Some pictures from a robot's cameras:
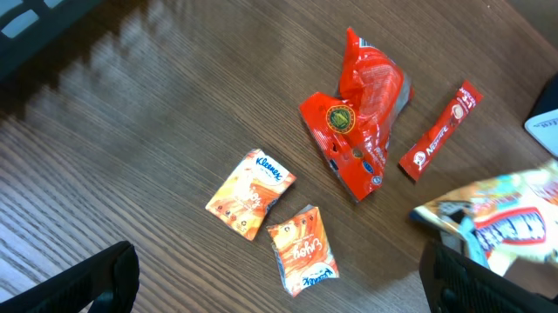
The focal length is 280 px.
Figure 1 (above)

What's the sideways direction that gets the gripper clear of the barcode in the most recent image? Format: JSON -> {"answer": "left"}
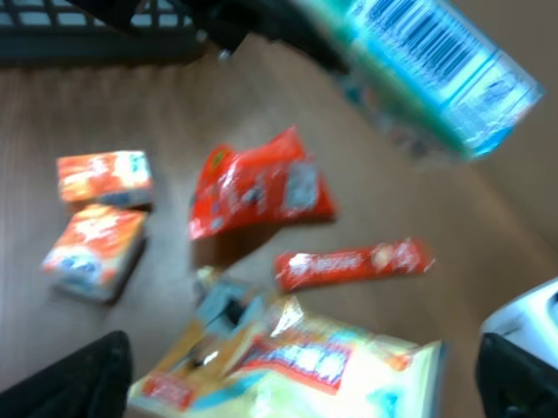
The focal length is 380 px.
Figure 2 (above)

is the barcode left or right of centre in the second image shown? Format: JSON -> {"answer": "right"}
